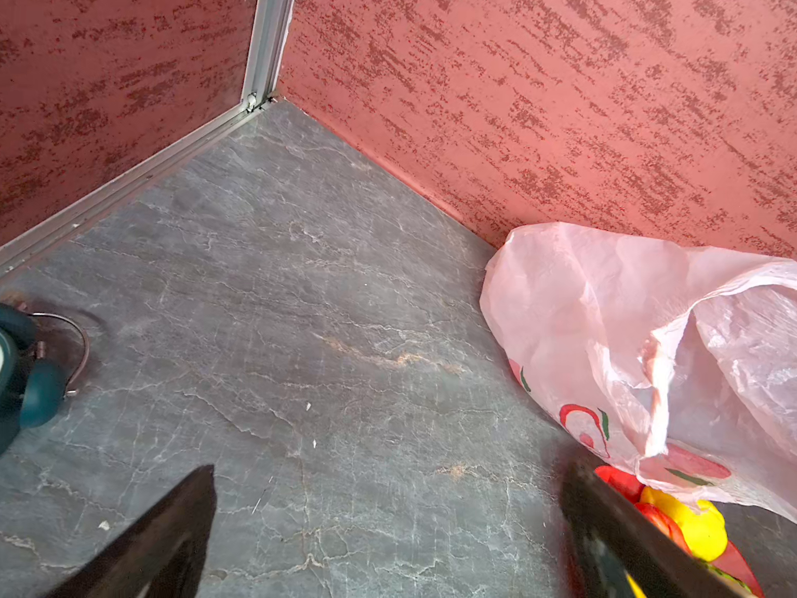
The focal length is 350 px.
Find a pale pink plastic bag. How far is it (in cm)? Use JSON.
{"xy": [741, 362], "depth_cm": 40.4}
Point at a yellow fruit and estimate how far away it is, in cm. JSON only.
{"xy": [702, 527], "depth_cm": 36.2}
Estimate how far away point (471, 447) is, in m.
0.359
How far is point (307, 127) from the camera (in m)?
0.517
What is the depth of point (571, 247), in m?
0.402
